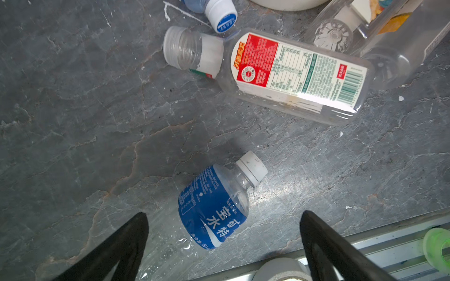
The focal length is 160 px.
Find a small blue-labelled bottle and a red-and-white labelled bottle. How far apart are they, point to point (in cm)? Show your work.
Small blue-labelled bottle: at (214, 205), depth ~ 14.0 cm
Red-and-white labelled bottle: at (292, 73), depth ~ 14.3 cm
Offset across the image ~ 13.1 cm
Depth offset = 14.3 - 14.0 = 0.3 cm
Straight-line distance = sqrt(offset across the image**2 + depth offset**2) = sqrt(13.1**2 + 0.3**2) = 13.1 cm
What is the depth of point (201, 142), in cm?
20.3
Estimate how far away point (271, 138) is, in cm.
20.8
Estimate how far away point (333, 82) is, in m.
0.140
